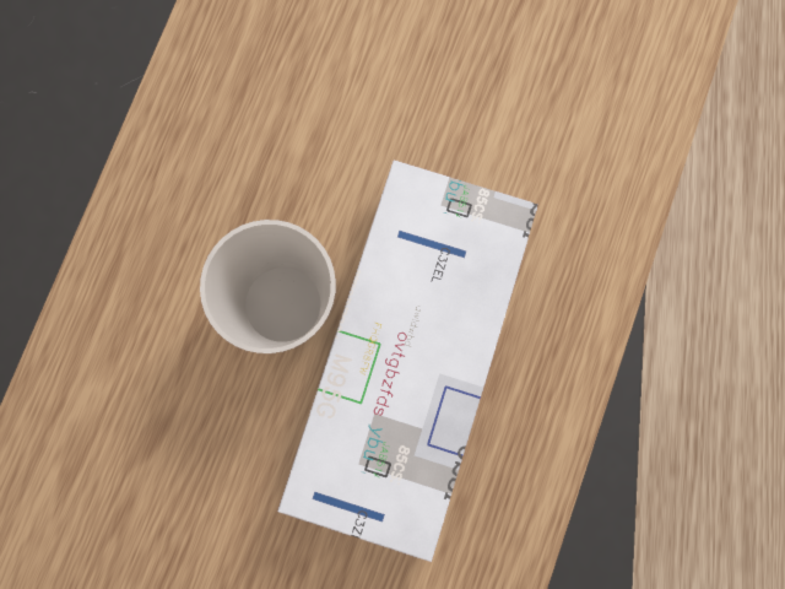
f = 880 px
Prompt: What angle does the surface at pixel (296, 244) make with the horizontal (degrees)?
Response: 81°.

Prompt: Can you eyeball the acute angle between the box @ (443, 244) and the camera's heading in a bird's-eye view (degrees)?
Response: 17°.

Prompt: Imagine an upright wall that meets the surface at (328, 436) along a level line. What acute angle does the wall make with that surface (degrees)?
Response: 90°.

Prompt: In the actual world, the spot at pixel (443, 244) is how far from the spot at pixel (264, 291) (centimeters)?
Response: 14.0 centimetres.

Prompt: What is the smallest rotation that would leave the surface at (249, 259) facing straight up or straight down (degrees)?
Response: 81°.

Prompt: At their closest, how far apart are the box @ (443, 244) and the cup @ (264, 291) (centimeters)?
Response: 1.0 centimetres.

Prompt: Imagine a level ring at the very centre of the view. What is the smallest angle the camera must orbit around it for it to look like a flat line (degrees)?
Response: 81°.

